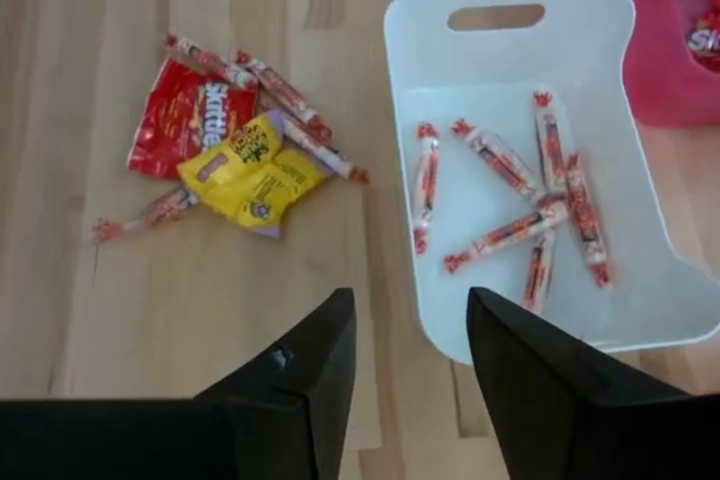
<question>How far off are the gripper fingertips from the shiny red candy packet at (195,111), in cm? Digits only.</question>
<answer>24.1</answer>
<question>so is the red-and-white candy stick at (531,226) left of the tool tip or what</question>
<answer>no</answer>
<question>How far is it, along the gripper's heading, from the fingertips to the red-and-white candy stick at (531,226), in cm? Digits only.</question>
<answer>14.7</answer>
<question>In order to align with the white bin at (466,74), should the arm translate left or right?</question>
<answer>right</answer>
<question>Distance from the jaw tips to the white bin along the approach axis, in cm? Digits only.</question>
<answer>21.7</answer>
